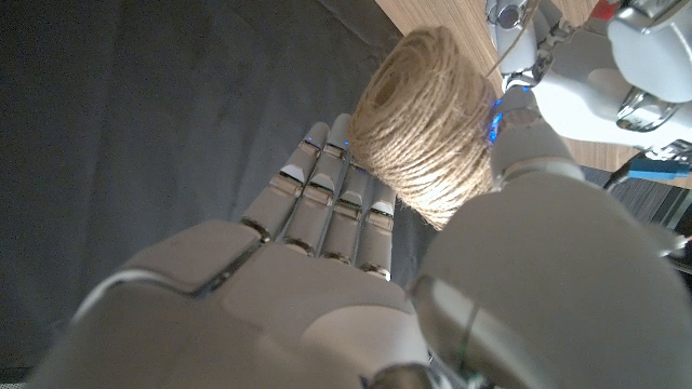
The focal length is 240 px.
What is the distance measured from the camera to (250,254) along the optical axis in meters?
0.069

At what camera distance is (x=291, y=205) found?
102 mm

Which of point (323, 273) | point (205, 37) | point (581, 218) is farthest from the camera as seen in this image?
point (205, 37)

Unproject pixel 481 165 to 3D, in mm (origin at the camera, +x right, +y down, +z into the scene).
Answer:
(55, -14, 101)

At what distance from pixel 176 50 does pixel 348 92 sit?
299 mm

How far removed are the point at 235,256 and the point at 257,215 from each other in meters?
0.027

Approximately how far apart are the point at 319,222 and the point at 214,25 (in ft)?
1.421

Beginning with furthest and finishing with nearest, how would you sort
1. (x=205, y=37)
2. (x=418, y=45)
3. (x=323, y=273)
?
(x=205, y=37) > (x=418, y=45) > (x=323, y=273)

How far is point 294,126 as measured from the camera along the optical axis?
0.485m

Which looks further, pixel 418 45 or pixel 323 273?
pixel 418 45

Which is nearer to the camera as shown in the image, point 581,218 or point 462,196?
point 581,218

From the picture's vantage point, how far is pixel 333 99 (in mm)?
502

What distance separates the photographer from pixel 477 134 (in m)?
0.099

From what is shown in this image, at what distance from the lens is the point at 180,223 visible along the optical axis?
17.81 inches

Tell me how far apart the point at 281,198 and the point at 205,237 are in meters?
0.036

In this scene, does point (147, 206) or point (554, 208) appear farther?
point (147, 206)

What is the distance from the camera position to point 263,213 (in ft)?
0.303

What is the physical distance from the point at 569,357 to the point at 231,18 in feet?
1.670

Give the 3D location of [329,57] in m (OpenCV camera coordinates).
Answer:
(-0.041, -0.263, 0.471)

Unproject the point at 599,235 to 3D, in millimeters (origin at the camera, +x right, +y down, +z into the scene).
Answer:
(47, 6, 45)

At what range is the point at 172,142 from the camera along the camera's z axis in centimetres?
40.6

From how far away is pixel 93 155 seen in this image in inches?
14.48
